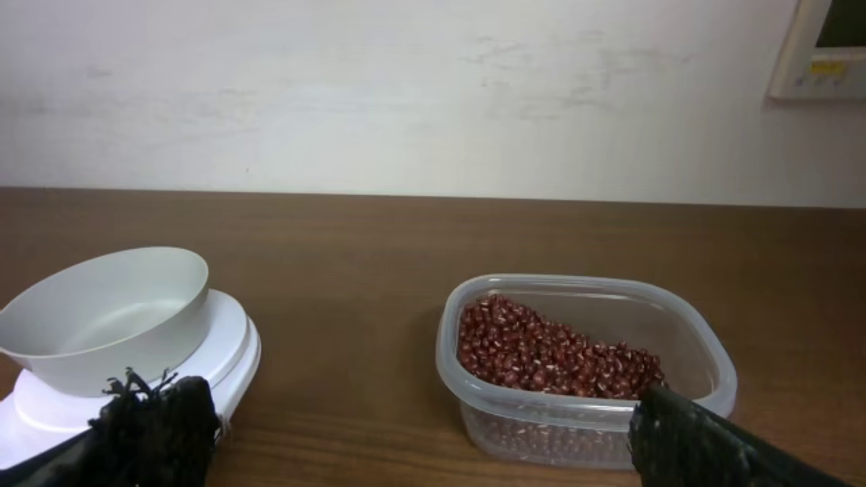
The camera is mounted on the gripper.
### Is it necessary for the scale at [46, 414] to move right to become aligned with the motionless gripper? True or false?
true

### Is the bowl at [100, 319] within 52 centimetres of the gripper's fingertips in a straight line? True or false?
true

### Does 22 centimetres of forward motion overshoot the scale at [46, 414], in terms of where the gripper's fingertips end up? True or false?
true

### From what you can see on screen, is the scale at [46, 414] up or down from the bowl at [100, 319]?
down

